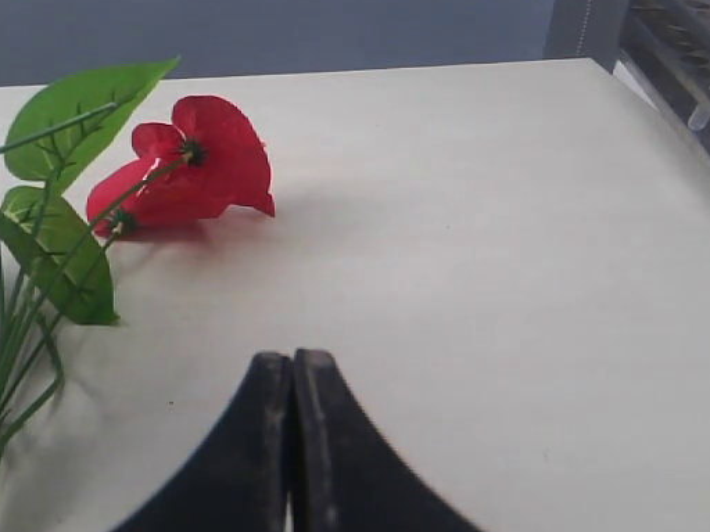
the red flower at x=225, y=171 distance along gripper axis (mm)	301
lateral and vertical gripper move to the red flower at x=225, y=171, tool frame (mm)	40 to the left and 46 down
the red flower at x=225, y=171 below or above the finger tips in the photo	above
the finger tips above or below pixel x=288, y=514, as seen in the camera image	above
